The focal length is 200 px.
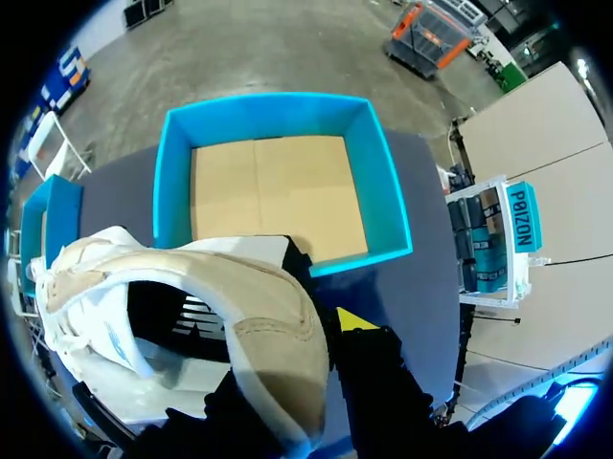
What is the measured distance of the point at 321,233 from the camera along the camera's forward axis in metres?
0.40

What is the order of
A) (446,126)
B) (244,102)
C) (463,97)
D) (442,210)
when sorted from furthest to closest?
(463,97), (446,126), (442,210), (244,102)

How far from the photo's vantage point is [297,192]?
0.40m

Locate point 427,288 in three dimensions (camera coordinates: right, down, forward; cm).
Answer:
(28.6, 14.1, 46.8)

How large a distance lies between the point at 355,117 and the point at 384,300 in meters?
0.41

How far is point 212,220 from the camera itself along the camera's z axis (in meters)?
0.35

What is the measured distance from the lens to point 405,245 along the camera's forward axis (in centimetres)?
30.5

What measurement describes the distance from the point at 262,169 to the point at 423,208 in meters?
0.42

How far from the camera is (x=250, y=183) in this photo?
1.236 ft

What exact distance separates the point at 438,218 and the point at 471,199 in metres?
0.93

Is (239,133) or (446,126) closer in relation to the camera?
(239,133)

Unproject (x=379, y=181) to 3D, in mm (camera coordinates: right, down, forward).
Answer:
(109, -99, 347)

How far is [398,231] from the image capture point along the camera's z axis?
1.043 ft

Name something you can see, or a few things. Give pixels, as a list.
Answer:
- heel collar (279, 335)

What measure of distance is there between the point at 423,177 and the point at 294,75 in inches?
62.67

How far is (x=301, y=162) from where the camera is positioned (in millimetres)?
411

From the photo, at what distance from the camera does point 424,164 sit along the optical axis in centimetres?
52.2
